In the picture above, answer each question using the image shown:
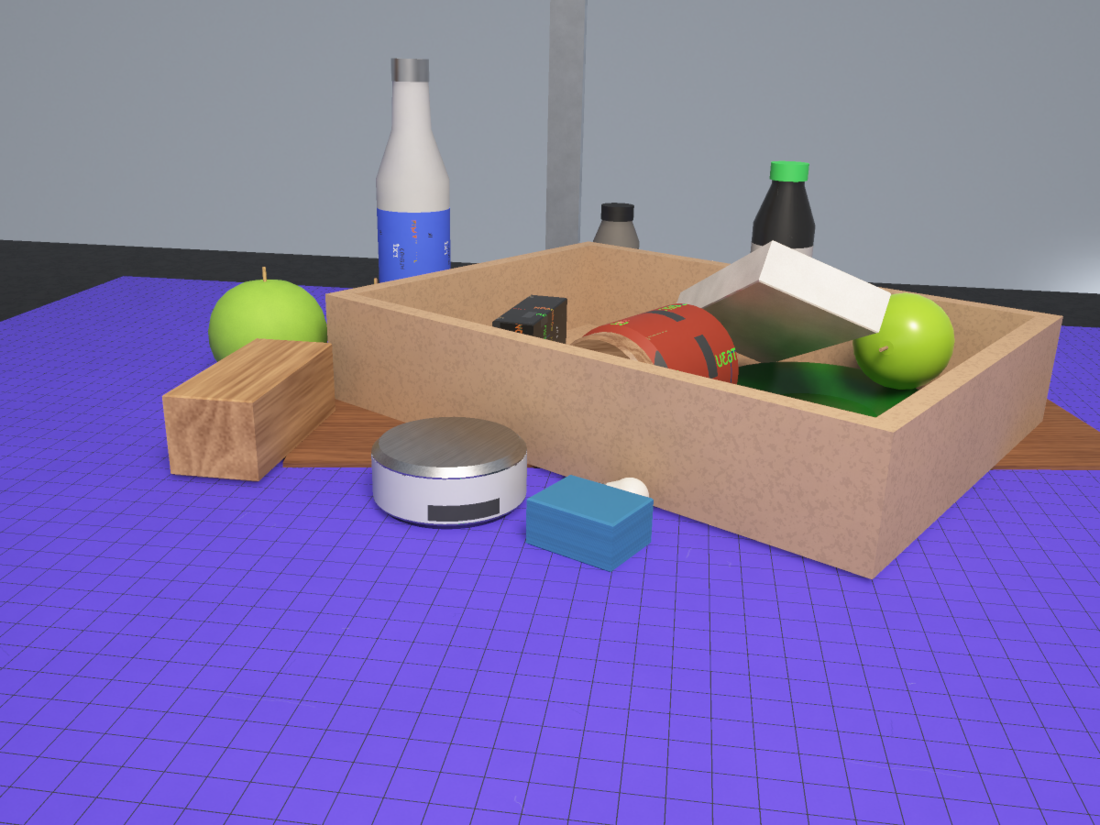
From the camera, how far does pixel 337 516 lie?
537mm

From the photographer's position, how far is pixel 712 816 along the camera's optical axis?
0.330 metres

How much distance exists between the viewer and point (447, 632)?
432mm

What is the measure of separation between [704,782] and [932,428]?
9.38 inches

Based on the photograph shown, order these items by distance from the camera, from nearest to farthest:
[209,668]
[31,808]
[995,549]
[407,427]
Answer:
[31,808], [209,668], [995,549], [407,427]

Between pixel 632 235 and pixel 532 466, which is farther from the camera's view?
pixel 632 235

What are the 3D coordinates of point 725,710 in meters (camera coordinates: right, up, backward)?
(0.067, -0.114, -0.384)

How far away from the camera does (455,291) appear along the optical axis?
76.9 centimetres

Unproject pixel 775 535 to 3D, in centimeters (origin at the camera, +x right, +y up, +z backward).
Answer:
(11.4, -6.2, -50.7)

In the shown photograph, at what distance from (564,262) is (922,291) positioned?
4463mm

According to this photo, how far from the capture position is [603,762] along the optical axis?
1.162 ft

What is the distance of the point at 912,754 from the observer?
14.23 inches

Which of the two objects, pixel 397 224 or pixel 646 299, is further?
pixel 646 299

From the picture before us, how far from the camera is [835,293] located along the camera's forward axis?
1.978 feet

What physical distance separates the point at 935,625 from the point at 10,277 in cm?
517.7

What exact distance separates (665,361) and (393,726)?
0.938 ft

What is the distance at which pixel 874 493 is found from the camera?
1.531 feet
